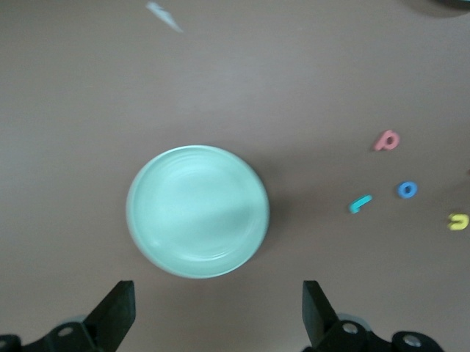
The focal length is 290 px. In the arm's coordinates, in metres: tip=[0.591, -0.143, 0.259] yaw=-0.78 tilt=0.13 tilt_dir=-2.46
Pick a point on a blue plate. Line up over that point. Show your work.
Blue plate: pixel (198, 204)
Spot straight below the gripper: (232, 183)
Error right in the picture ~ -0.051 m
Error up in the picture ~ -0.031 m
Picture right, in the arm's axes = (cos(yaw), sin(yaw)) = (cos(-0.78), sin(-0.78)) = (0.711, -0.703)
Picture up, in the arm's axes = (-sin(yaw), cos(yaw)) = (0.703, 0.711)
Move = error right * picture right + error up * picture up = -0.051 * (0.711, -0.703) + (-0.031) * (0.703, 0.711) = (-0.058, 0.014) m
Goal = tip + move = (0.591, -0.143) + (-0.058, 0.014) = (0.533, -0.129) m
Distance to move = sqrt((-0.058)**2 + 0.014**2) = 0.060 m
Lined up already (within 0.02 m)? 0.060 >= 0.02, so no
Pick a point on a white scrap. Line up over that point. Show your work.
White scrap: pixel (167, 15)
Spot straight below the gripper: (232, 183)
Error right in the picture ~ -0.083 m
Error up in the picture ~ 0.230 m
Picture right, in the arm's axes = (cos(yaw), sin(yaw)) = (cos(-0.78), sin(-0.78)) = (0.711, -0.703)
Picture up, in the arm's axes = (-sin(yaw), cos(yaw)) = (0.703, 0.711)
Move = error right * picture right + error up * picture up = -0.083 * (0.711, -0.703) + 0.230 * (0.703, 0.711) = (0.103, 0.222) m
Goal = tip + move = (0.591, -0.143) + (0.103, 0.222) = (0.694, 0.079) m
Distance to move = sqrt(0.103**2 + 0.222**2) = 0.245 m
Lined up already (within 0.02 m)? 0.245 >= 0.02, so no
